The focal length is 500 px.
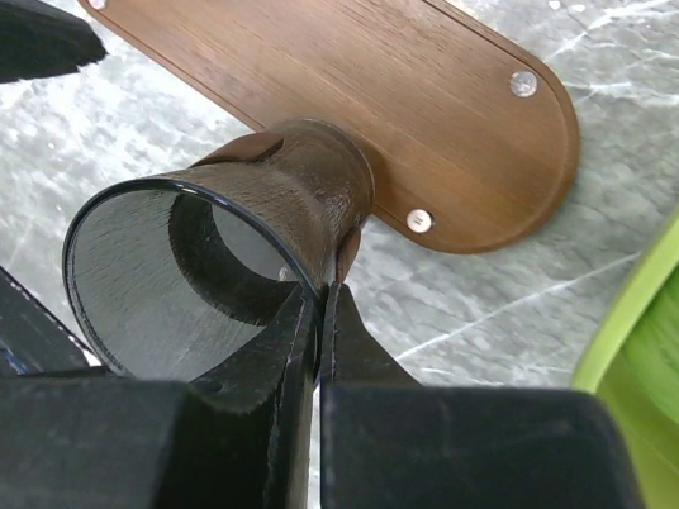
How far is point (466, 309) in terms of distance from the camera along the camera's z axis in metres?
0.279

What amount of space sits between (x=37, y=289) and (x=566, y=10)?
401 millimetres

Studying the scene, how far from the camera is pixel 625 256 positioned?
246 mm

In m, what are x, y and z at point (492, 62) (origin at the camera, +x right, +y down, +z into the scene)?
(0.068, -0.086, 0.218)

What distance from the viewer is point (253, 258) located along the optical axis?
205 millimetres

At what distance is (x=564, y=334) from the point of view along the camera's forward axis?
0.265 meters

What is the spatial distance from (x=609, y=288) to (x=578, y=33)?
0.125 meters

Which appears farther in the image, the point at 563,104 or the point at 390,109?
the point at 390,109

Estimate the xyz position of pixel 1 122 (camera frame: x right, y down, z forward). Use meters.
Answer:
(-0.244, -0.096, 0.353)

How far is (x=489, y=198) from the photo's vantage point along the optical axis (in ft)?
0.767

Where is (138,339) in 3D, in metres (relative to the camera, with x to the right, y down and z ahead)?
(-0.068, 0.029, 0.170)

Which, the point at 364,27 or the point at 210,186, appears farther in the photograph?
the point at 364,27

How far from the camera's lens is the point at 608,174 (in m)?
0.238

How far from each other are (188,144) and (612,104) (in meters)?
0.236

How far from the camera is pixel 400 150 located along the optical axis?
0.792ft

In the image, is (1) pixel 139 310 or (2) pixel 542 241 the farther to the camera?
(2) pixel 542 241

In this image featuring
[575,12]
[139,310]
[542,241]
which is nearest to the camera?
[139,310]

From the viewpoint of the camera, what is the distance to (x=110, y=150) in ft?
1.076

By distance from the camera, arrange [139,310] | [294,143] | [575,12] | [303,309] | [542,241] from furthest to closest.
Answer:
[542,241]
[575,12]
[294,143]
[139,310]
[303,309]

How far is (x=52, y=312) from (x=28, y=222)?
71 millimetres

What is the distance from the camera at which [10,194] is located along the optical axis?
0.368 meters

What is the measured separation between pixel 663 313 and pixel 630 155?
0.092 meters

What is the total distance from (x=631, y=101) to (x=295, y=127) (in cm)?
15.7
